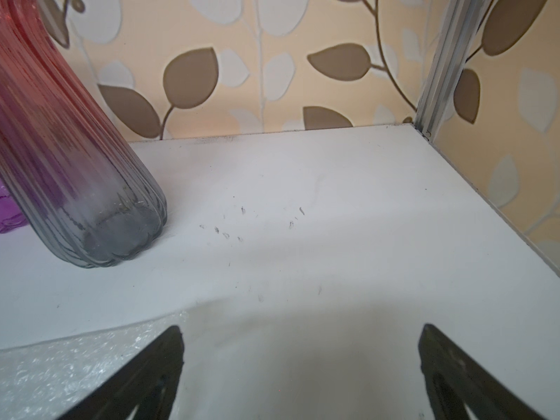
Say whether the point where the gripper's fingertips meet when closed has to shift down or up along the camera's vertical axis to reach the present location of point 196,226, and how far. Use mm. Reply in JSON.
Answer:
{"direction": "up", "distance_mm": 32}

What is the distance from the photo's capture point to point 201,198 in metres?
0.310

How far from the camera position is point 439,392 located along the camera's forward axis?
0.081 m

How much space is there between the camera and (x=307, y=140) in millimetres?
407

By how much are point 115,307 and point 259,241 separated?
0.134 m

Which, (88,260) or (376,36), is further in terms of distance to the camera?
(376,36)

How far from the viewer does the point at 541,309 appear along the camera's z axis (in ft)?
0.588

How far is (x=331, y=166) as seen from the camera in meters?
0.347

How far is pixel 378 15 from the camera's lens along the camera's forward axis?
36.0 cm

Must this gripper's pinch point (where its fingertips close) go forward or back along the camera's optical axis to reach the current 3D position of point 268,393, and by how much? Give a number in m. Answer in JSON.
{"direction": "forward", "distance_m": 0.062}

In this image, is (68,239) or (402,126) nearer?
(68,239)

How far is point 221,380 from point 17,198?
201mm

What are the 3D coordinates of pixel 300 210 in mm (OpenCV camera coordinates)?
(26, 1, 281)

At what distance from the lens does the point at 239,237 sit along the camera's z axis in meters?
0.256

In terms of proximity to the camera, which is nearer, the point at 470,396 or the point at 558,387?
the point at 470,396

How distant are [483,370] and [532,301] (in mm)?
190

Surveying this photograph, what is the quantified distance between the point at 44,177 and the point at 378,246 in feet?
0.943

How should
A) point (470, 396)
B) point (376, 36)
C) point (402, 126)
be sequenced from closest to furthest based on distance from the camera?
1. point (470, 396)
2. point (376, 36)
3. point (402, 126)

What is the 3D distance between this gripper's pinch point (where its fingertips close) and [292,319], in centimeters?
10.0

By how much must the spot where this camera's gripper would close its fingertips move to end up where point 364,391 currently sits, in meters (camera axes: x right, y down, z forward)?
(0.049, 0.062, 0.057)

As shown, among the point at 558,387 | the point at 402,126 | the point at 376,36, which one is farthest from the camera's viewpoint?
the point at 402,126

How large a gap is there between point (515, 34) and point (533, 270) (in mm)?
274

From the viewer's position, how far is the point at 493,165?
1.057 ft

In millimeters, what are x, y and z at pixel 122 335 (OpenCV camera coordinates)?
(-122, 91, 192)

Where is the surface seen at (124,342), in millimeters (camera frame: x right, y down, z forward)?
(-118, 94, 188)

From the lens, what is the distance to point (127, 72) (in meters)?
0.388

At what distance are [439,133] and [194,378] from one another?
505 mm
